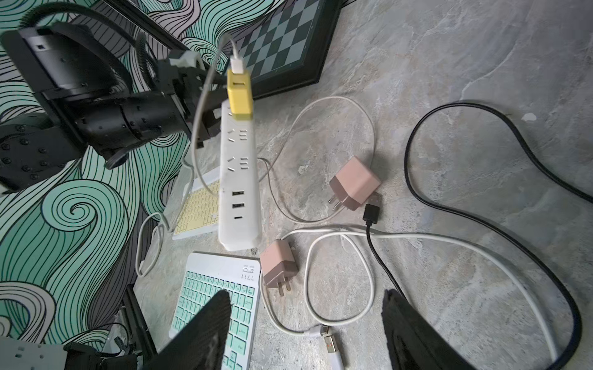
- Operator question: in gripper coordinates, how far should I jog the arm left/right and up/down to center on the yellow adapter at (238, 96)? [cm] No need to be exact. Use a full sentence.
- To center the yellow adapter at (238, 96) on the tool axis, the gripper moves 7 centimeters left and 6 centimeters up.
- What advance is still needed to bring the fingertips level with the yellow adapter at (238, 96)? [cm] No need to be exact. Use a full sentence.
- In the gripper's forward direction, the gap from the tips to the yellow adapter at (238, 96) measures 19 centimeters.
